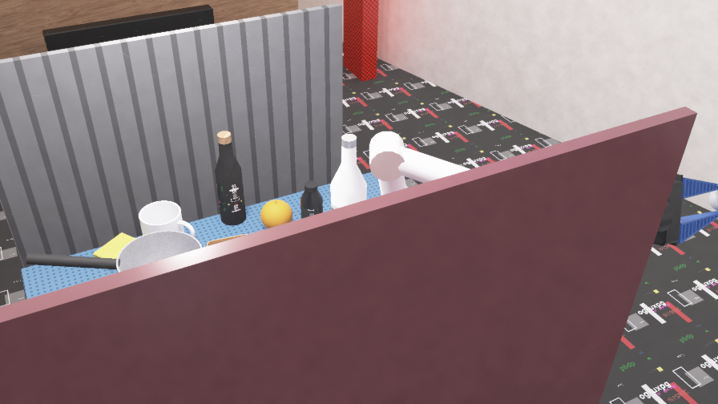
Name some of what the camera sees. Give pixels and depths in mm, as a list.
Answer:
- bottle [229, 183]: 1566 mm

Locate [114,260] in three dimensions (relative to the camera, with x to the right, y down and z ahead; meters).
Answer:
(-0.489, 0.118, 1.383)

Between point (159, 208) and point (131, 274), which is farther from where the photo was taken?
point (159, 208)

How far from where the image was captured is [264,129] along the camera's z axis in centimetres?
184.9

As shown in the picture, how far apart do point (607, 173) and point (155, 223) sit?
106.2 cm

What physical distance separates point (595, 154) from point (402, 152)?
372 millimetres

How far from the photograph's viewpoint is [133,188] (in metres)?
1.759

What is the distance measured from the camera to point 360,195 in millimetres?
1432

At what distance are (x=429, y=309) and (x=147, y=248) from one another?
2.681 ft

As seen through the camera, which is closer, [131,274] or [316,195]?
[131,274]

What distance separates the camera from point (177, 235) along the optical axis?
4.810 feet

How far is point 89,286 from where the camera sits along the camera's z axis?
2.028 ft

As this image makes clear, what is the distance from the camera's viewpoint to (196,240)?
4.718 feet

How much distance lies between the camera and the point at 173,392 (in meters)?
0.722

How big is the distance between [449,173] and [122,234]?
0.821m

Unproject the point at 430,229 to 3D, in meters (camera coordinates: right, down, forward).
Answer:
(0.080, 0.031, 0.775)

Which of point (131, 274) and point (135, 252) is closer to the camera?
point (131, 274)

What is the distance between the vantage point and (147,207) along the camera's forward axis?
1552mm
